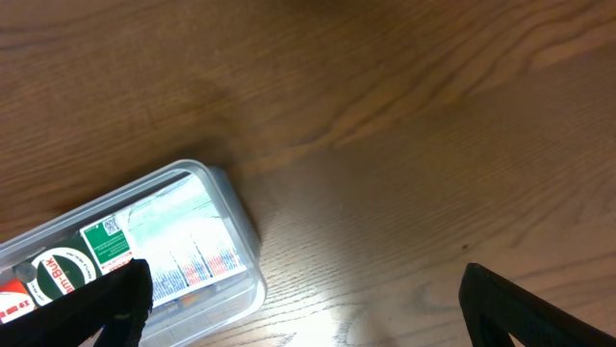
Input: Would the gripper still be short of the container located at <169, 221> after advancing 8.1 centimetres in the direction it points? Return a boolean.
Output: True
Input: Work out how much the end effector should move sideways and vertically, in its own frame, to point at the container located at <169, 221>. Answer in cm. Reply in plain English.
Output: The alignment correction needed for the container located at <169, 221> in the tool frame is 12.0 centimetres left and 8.1 centimetres down.
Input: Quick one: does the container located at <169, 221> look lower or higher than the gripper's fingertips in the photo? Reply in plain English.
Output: The container located at <169, 221> is higher in the photo.
